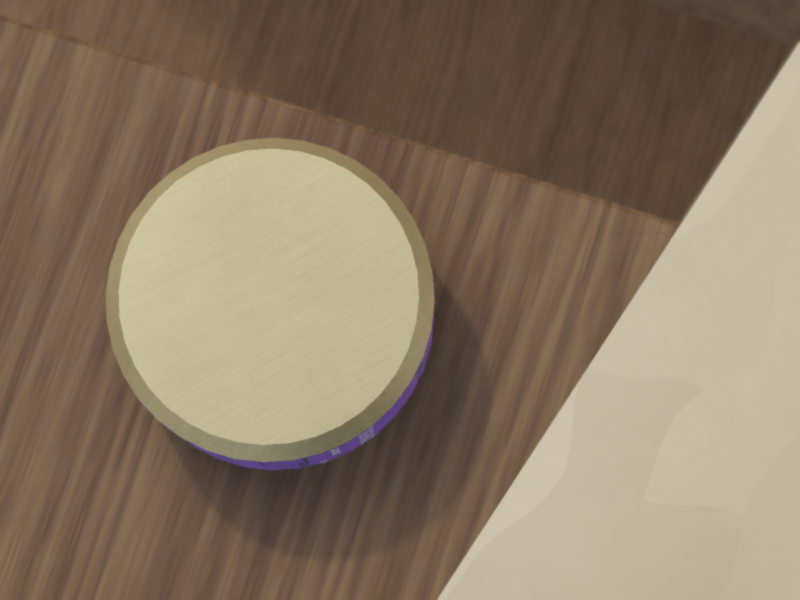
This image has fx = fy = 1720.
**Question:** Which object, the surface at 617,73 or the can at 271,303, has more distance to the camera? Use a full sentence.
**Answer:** Between the surface at 617,73 and the can at 271,303, the one lying at greater depth is the surface at 617,73.

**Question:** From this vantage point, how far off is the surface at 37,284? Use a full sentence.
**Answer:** The distance between the camera and the surface at 37,284 comes out to 477 mm.

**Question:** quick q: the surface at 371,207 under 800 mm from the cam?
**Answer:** Yes.

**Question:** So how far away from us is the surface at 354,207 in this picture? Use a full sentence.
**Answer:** From the lens, the surface at 354,207 is about 443 mm away.

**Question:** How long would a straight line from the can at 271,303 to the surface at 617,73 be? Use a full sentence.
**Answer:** The estimated distance from the surface at 617,73 to the can at 271,303 is 870 mm.

